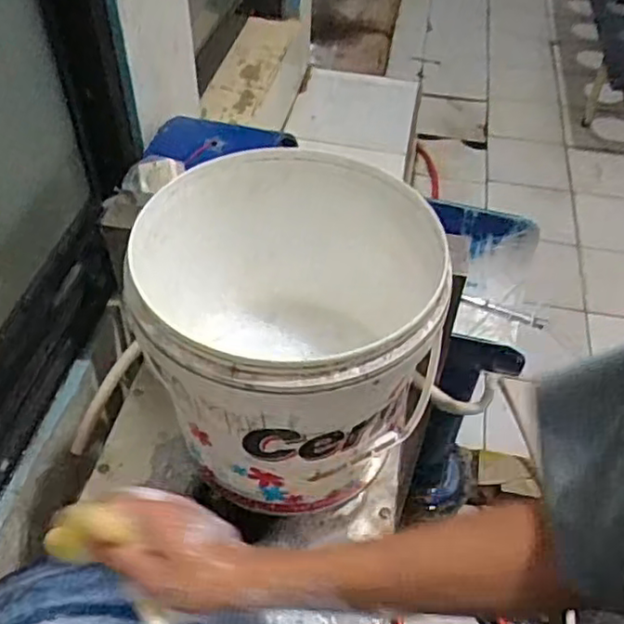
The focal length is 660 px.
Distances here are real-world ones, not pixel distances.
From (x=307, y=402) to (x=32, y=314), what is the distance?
0.48 meters

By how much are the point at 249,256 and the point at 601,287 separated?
5.159 feet

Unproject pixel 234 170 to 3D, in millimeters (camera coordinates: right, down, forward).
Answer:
(-84, -154, 721)

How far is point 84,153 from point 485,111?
2.18 m

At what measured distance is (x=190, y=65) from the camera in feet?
3.74

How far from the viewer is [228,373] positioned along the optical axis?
54.7cm

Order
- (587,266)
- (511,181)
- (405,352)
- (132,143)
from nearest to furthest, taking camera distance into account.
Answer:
(405,352) < (132,143) < (587,266) < (511,181)

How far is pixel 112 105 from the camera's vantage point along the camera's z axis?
93.3cm

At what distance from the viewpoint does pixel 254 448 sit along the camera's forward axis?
25.32 inches

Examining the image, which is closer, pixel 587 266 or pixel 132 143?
pixel 132 143

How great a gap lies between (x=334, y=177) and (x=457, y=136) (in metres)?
2.03

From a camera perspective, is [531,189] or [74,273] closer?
[74,273]

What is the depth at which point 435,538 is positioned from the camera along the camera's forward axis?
460mm

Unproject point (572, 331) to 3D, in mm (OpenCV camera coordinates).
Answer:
(773, 59, 1968)

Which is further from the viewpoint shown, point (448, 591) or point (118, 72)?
point (118, 72)

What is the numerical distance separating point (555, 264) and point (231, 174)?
158.1 centimetres

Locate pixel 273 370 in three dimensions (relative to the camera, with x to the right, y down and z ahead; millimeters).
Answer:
(-31, 48, 538)

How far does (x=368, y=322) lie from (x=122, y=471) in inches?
14.45

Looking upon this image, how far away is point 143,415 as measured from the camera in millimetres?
861

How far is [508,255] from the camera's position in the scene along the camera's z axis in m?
1.14

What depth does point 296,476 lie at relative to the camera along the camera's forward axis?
682 mm

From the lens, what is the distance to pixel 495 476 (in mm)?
1506

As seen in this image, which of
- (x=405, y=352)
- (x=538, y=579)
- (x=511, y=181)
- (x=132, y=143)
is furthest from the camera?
(x=511, y=181)
